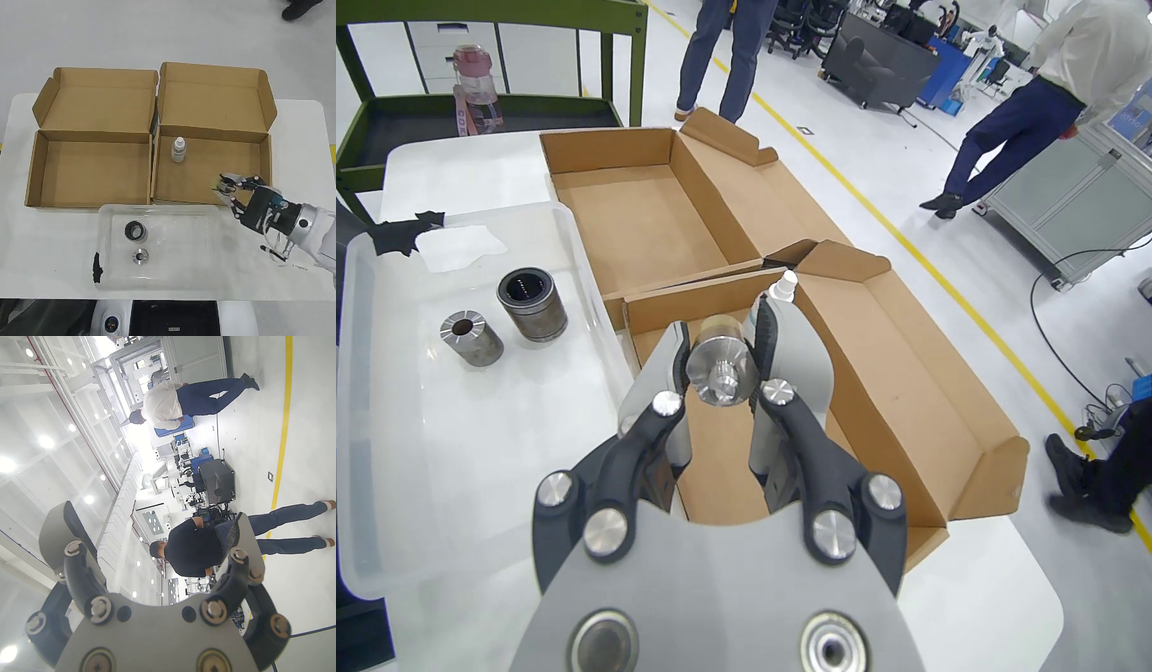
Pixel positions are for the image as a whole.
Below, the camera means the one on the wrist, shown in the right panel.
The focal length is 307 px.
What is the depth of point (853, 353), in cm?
35.5
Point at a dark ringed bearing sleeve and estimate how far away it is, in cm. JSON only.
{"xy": [532, 305], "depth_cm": 28.8}
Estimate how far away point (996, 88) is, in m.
4.243
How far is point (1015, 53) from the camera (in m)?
3.736
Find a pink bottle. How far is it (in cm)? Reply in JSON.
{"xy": [474, 90], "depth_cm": 66.2}
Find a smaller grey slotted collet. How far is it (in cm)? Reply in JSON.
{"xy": [470, 338], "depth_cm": 27.9}
